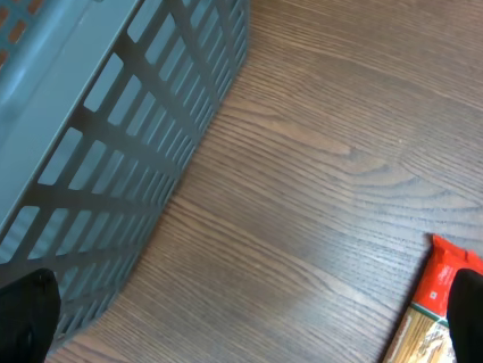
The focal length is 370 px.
Where does the grey basket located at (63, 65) sit, left or right, with respect to the gripper? left
The grey basket: how far in front of the fingers, along the direction the hand points? Use centimetres. 6.8
The grey basket - up or down from the gripper's centerline in the wrist image? up
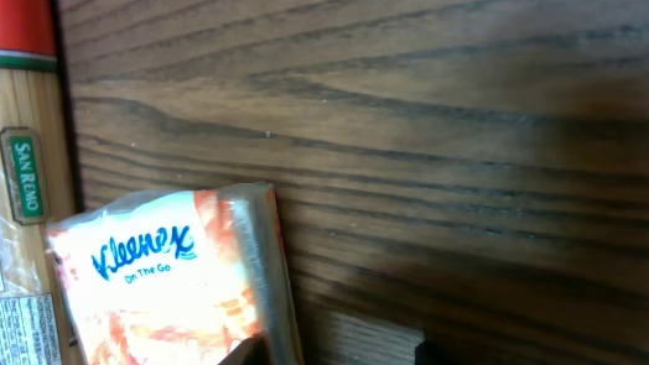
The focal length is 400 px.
Where does the package located at (10, 160) sit, left or right, with respect to the gripper? left
The package located at (10, 160): how far in front of the fingers, along the direction the hand points? Use centimetres. 5.6
The package located at (10, 160) - up or down from the gripper's centerline in the wrist image? up
